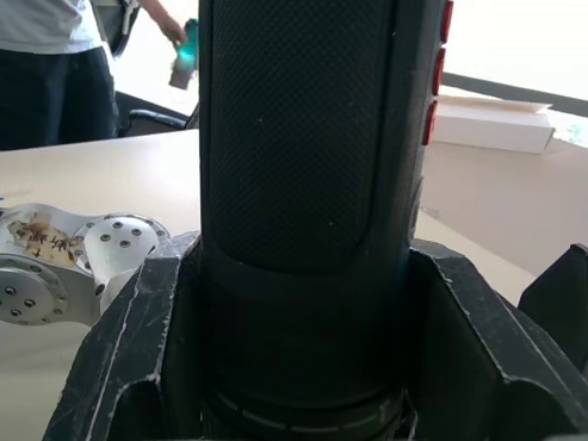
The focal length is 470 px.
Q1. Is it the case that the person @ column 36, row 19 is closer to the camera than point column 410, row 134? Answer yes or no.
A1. No

